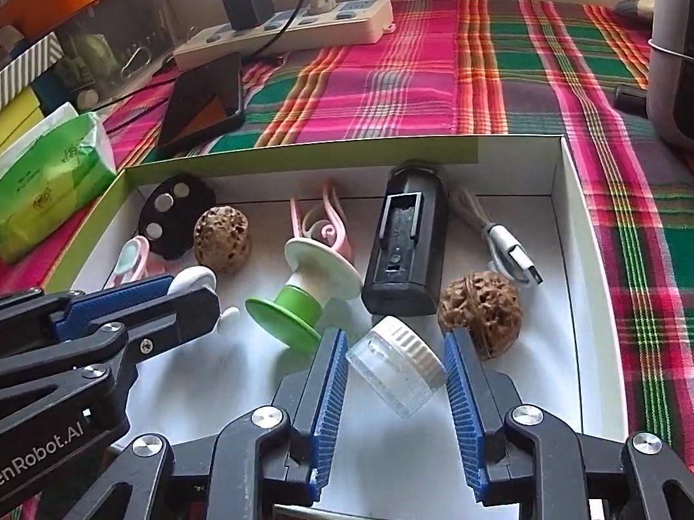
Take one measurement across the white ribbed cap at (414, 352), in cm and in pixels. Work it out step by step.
Physical size ≈ 2.5 cm
Edge pixels: (380, 320), (445, 381)
Size in pixels = √((445 - 380)² + (381 - 320)²) = 89 px
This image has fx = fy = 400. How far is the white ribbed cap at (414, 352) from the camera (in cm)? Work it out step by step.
Distance = focal length · physical size / size in pixels = 400 · 2.5 / 89 = 11.2 cm
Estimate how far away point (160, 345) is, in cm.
11.3
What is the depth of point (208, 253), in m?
0.162
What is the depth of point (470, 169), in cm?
17.5
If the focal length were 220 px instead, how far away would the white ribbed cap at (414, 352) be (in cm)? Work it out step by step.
Distance = focal length · physical size / size in pixels = 220 · 2.5 / 89 = 6.2 cm
